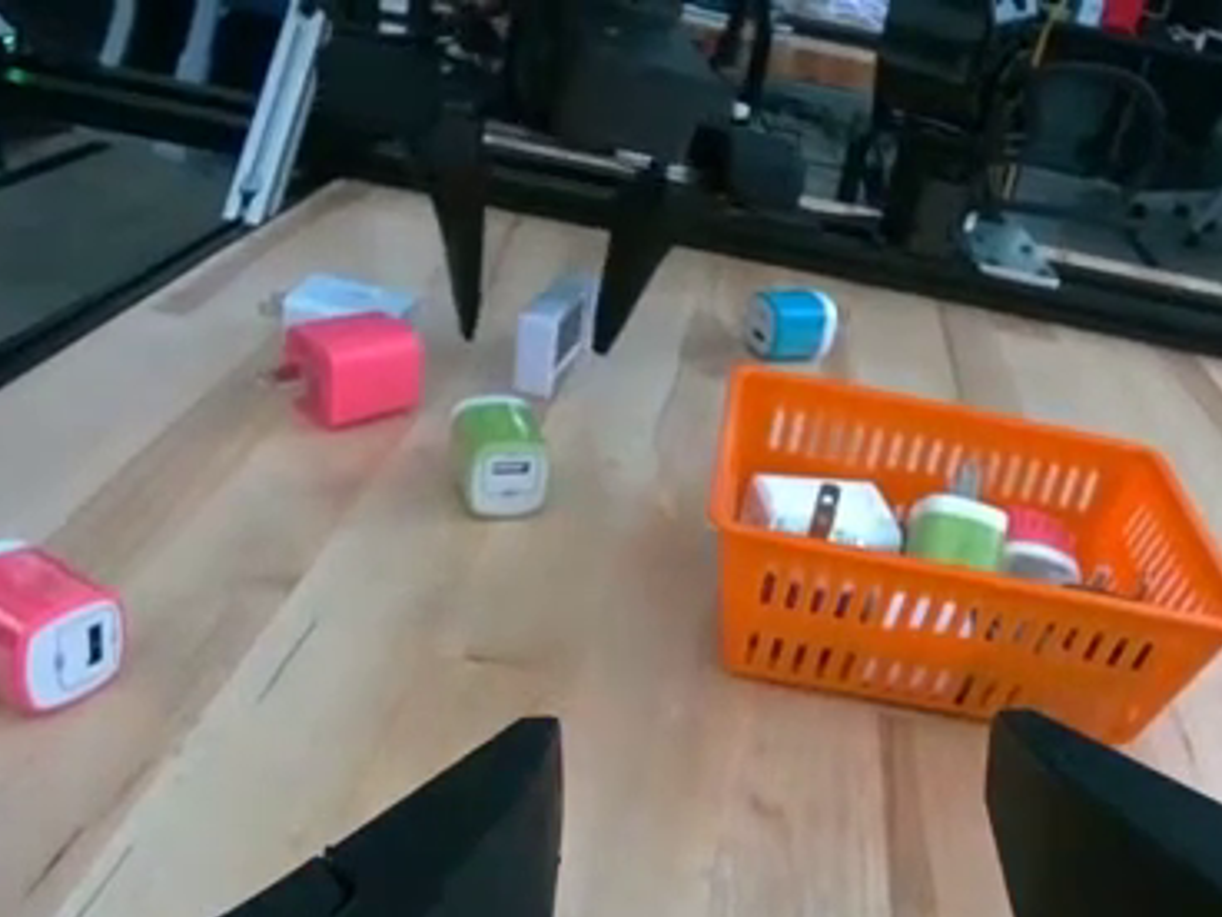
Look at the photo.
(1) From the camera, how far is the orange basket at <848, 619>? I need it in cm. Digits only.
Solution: 30.5
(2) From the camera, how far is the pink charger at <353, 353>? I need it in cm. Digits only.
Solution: 39.5
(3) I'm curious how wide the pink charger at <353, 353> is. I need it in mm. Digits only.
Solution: 45
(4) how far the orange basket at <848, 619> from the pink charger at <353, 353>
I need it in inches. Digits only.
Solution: 8.4
